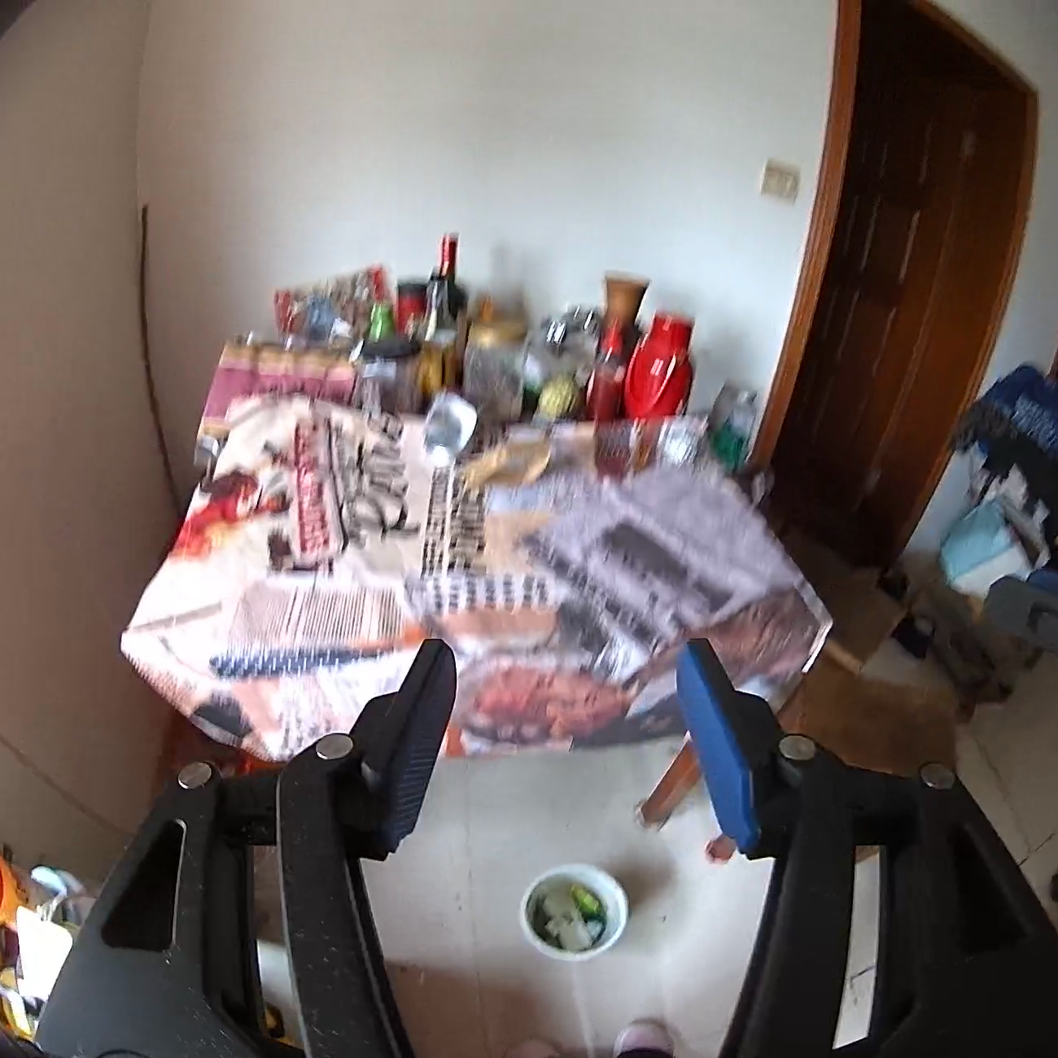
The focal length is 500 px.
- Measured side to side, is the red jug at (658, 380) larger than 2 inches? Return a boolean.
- true
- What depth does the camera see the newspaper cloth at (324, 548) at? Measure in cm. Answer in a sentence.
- The distance between the lens and the newspaper cloth at (324, 548) is 51.7 centimetres.
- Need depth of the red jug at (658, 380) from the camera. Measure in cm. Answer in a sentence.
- Relative to the camera, the red jug at (658, 380) sits at a depth of 73.5 centimetres.
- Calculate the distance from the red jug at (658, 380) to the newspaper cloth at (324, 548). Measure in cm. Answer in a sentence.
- The distance from the red jug at (658, 380) to the newspaper cloth at (324, 548) is 53.0 centimetres.
